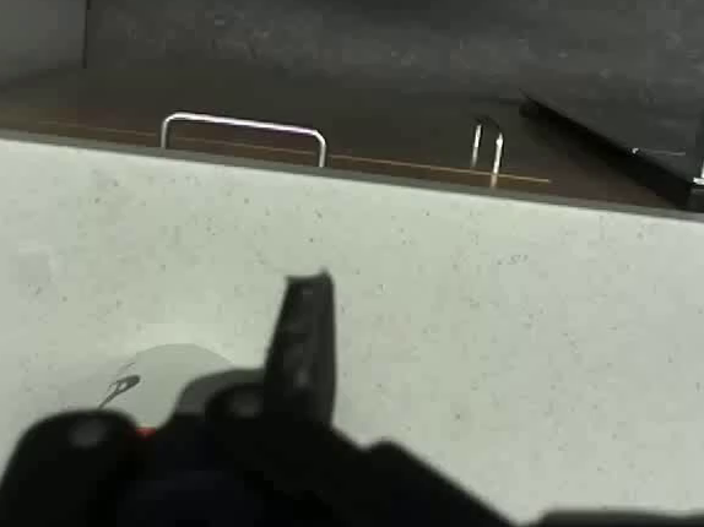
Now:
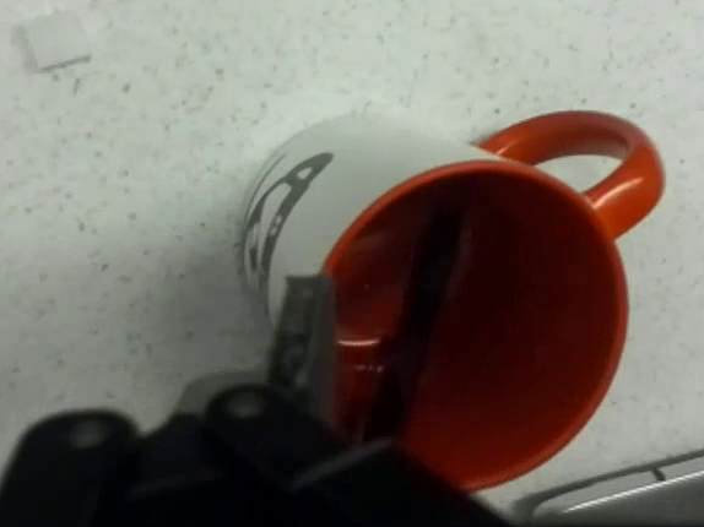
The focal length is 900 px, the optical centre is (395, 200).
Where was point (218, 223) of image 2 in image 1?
[97, 382]
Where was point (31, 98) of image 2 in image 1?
[12, 292]
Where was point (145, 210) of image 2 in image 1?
[58, 365]
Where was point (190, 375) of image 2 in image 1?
hidden
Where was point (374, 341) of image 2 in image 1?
hidden
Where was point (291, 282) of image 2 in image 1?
on the gripper
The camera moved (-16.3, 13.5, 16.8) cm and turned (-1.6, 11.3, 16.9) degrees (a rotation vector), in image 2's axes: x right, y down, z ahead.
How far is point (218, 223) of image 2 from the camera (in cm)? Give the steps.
Same point in image 1: (97, 382)
Lens distortion: small
Corrected for the turn = (97, 382) rotated by (1.6, -11.3, -16.9) degrees = (-41, 482)
Shift in x = -41 − 218 = -259 px
Pixels from centre = -41 − 395 = -436 px
Depth = (focal length × move right − pixels from centre × move ahead) ÷ shift = (900 × (-16.3) − (-436) × 16.8) ÷ (-259) = (-14670 − (-7324.8)) ÷ (-259) = -7345.2 ÷ (-259) = 28.4 cm
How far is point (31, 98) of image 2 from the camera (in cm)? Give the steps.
Same point in image 1: (12, 292)
Lens distortion: small
Corrected for the turn = (12, 292) rotated by (1.6, -11.3, -16.9) degrees = (-168, 422)
Shift in y = 422 − 98 = 324 px
Pixels from centre = 422 − 200 = 222 px
Depth = (focal length × move down − pixels from centre × move ahead) ÷ shift = (900 × 13.5 − 222 × 16.8) ÷ 324 = (12150 − 3729.6) ÷ 324 = 8420.4 ÷ 324 = 26.0 cm
